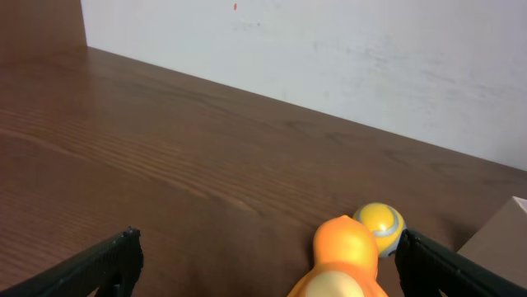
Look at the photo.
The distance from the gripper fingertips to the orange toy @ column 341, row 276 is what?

About 0.137 m.

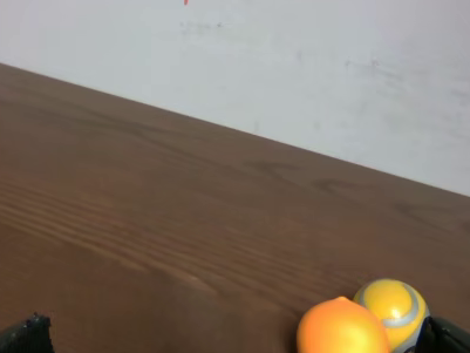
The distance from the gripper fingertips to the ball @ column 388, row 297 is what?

About 0.226 m.

